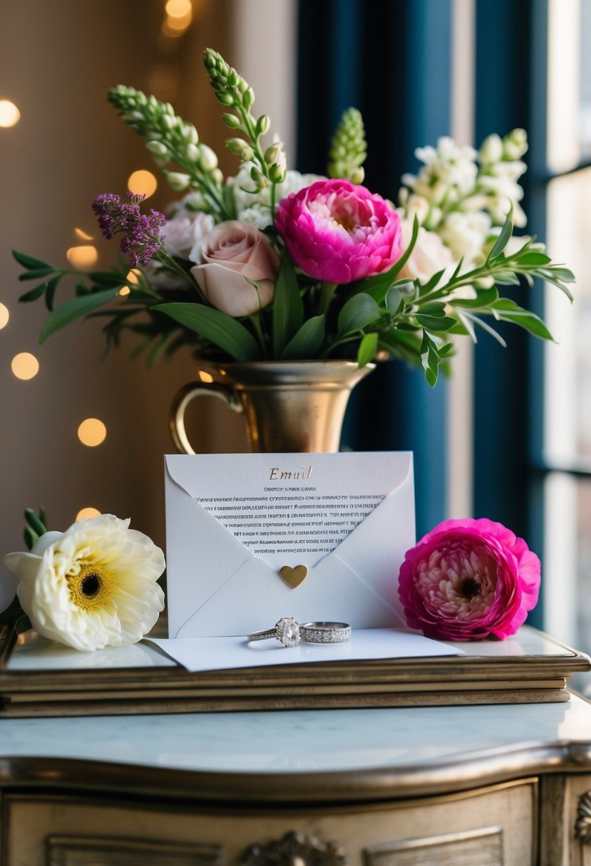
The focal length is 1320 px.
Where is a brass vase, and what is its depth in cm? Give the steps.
Location: (276, 402)
Edge pixels: (173, 404), (346, 400)
Apparent size = √((346 - 173)² + (404 - 400)²) = 173 px
True size ≈ 11.8 cm
Distance = focal length × true size / apparent size = 1320 × 11.8 / 173 = 90.0 cm
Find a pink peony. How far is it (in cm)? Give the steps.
Location: (469, 580)
Edge pixels: (399, 592), (538, 570)
Apparent size = √((538 - 399)² + (592 - 570)²) = 141 px
True size ≈ 8.7 cm
Distance = focal length × true size / apparent size = 1320 × 8.7 / 141 = 81.4 cm
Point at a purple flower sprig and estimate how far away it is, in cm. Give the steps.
Location: (131, 226)
Edge pixels: (97, 196), (157, 253)
Apparent size = √((157 - 97)² + (253 - 196)²) = 83 px
True size ≈ 5.2 cm
Distance = focal length × true size / apparent size = 1320 × 5.2 / 83 = 82.7 cm
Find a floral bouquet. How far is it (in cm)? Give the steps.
Location: (304, 248)
Edge pixels: (18, 256), (573, 278)
Apparent size = √((573 - 18)² + (278 - 256)²) = 555 px
True size ≈ 37.5 cm
Distance = focal length × true size / apparent size = 1320 × 37.5 / 555 = 89.2 cm
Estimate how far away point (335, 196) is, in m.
0.84
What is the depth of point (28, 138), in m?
1.14
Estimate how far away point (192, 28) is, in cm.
117.0
